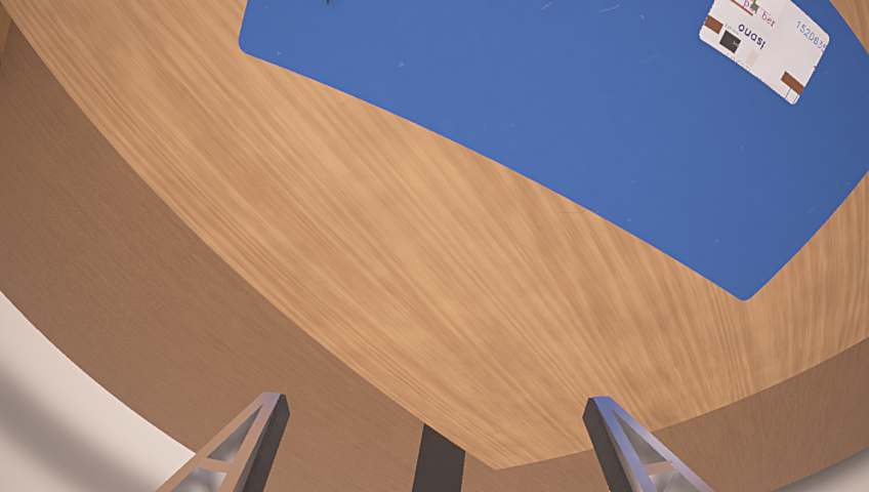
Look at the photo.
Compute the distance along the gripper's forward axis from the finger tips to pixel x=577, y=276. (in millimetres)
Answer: 205 millimetres along the approach axis.
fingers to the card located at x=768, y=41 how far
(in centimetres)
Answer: That's about 26.1 centimetres.
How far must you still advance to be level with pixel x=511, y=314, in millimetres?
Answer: 225 millimetres from the fingertips.
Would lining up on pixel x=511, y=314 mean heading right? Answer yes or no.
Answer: yes
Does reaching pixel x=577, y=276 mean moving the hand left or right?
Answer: Right, judging by the image.
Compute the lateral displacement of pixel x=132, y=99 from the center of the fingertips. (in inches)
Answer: 9.1 inches left or so.
